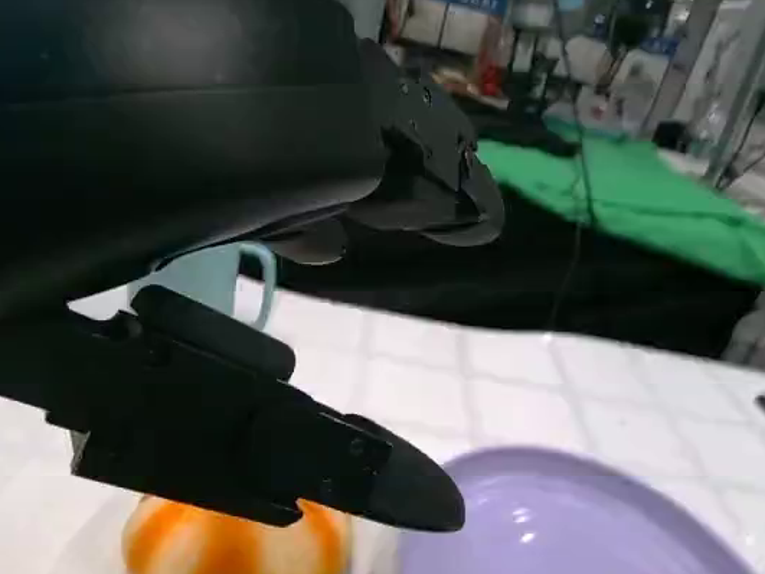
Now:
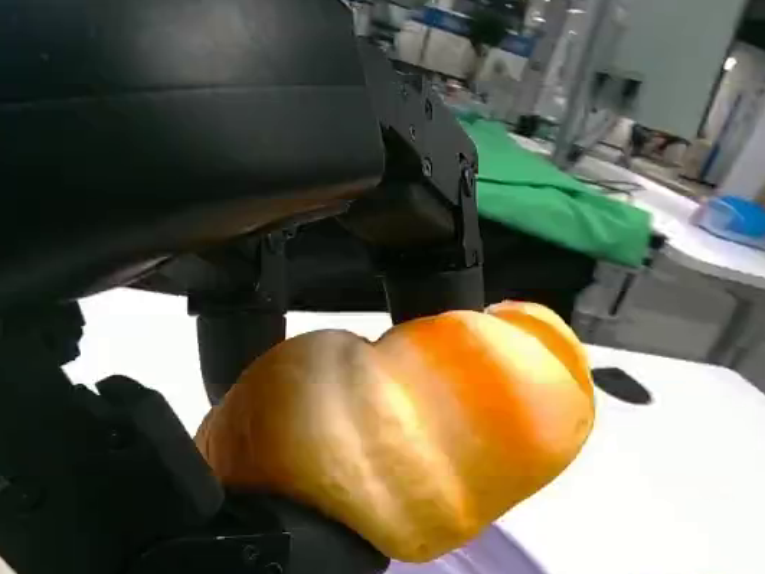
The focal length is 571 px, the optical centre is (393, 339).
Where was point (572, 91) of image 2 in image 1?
[732, 110]
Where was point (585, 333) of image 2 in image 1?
[740, 359]
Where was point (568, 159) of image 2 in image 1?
[723, 177]
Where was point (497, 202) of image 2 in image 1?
[660, 233]
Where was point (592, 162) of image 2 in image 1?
[752, 180]
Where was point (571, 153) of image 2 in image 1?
[726, 171]
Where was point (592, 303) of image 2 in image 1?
[753, 330]
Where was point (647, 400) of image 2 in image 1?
out of view
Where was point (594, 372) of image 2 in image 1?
[760, 398]
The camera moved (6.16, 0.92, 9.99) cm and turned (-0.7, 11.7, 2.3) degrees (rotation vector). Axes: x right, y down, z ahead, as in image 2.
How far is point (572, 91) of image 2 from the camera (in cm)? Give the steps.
In image 1: (732, 110)
Lens distortion: small
With the camera's turn undone = (732, 110) rotated by (0.7, -11.7, -2.3) degrees = (582, 113)
Parallax in y = 113 - 91 = 22 px
Pixels from centre = 113 - 339 = -226 px
Depth = (focal length · move down - pixels from centre · move ahead) / parallax = (571 · 0.92 - (-226) · 9.99) / 22 = (525.32 - (-2257.74)) / 22 = 2783.06 / 22 = 126.5 cm
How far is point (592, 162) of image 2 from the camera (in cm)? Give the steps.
In image 1: (752, 180)
Lens distortion: small
With the camera's turn undone = (752, 180) rotated by (0.7, -11.7, -2.3) degrees = (601, 177)
Parallax in y = 177 - 162 = 15 px
Pixels from centre = 177 - 339 = -162 px
Depth = (focal length · move down - pixels from centre · move ahead) / parallax = (571 · 0.92 - (-162) · 9.99) / 15 = (525.32 - (-1618.38)) / 15 = 2143.7 / 15 = 142.9 cm
